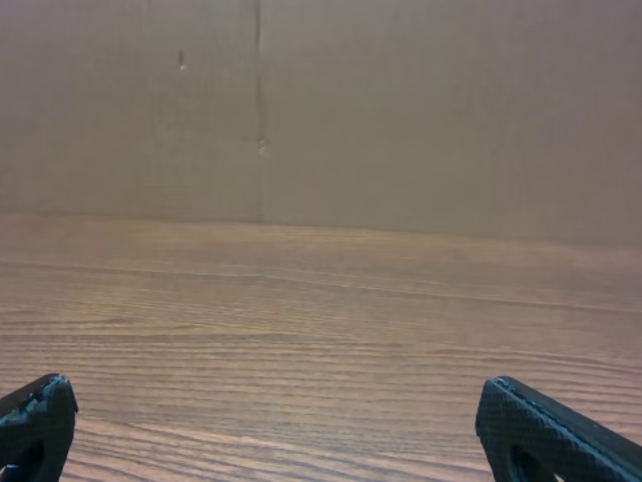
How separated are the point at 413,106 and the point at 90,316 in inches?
17.96

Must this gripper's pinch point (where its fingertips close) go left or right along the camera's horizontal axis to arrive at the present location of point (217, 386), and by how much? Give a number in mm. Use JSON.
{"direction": "left", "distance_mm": 75}

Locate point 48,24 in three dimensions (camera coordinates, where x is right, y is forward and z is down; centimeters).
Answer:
(-35.9, 53.3, -28.6)

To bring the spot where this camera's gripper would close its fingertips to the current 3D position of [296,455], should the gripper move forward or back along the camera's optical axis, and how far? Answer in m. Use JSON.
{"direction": "forward", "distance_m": 0.201}

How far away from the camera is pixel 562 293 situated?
19.91 inches

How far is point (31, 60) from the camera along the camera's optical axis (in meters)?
0.55

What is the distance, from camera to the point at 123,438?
0.970 ft

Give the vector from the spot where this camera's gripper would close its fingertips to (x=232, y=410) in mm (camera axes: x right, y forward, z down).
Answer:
(-58, 233, 95)

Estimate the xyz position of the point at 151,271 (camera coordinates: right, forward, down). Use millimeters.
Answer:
(-206, 511, 37)

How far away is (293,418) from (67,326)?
248 millimetres

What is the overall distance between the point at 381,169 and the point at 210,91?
0.25 metres

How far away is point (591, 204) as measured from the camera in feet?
2.00

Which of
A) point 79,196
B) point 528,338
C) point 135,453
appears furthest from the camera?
point 79,196

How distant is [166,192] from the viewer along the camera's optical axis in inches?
24.76

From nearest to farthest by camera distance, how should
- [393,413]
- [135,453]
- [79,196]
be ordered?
[135,453]
[393,413]
[79,196]

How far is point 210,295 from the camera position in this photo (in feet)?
1.55

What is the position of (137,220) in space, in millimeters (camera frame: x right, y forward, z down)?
(-286, 648, -32)

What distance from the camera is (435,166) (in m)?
0.60

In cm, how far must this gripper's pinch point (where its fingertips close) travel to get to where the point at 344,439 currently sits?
24.3

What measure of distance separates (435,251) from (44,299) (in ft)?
1.57

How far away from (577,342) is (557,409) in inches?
16.03

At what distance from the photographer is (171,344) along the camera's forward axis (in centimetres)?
39.3

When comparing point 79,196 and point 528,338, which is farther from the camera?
point 79,196

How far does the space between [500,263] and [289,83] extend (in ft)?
1.15

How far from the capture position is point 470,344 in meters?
0.42

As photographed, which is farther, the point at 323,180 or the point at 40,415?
the point at 323,180

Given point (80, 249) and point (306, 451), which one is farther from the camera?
point (80, 249)
